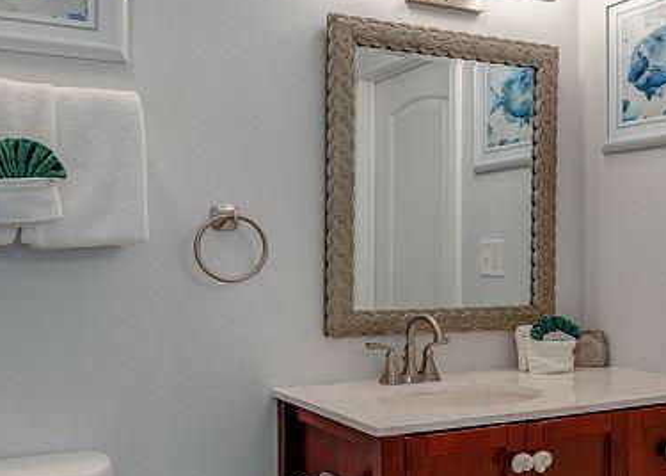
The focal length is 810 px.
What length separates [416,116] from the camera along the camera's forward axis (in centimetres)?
214

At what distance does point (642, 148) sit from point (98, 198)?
56.2 inches

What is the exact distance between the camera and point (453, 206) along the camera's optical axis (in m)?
2.19

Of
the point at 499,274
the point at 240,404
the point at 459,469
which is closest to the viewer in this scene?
the point at 459,469

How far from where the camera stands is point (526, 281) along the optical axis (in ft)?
7.59

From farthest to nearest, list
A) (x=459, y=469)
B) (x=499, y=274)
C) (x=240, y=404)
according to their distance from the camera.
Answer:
(x=499, y=274) → (x=240, y=404) → (x=459, y=469)

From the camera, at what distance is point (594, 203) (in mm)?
2371

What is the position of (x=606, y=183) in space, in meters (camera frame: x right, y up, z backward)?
(0.78, 0.15, -2.33)

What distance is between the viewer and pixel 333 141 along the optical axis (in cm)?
202

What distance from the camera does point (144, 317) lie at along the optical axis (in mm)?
1830

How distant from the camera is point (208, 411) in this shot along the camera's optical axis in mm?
1886

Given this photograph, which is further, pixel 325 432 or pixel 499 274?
pixel 499 274

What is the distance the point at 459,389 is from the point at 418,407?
0.88 feet

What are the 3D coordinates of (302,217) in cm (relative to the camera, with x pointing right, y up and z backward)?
(-7, 5, -201)

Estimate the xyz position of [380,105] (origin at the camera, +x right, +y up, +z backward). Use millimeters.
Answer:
(122, 334, -2091)

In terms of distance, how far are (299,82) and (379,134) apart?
0.24m

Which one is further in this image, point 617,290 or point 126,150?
point 617,290

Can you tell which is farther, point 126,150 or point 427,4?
point 427,4

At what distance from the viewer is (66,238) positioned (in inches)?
65.5

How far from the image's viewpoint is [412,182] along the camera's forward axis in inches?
83.7

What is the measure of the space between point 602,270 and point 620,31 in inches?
26.1

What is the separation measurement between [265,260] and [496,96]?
817 mm

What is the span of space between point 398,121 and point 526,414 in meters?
0.84
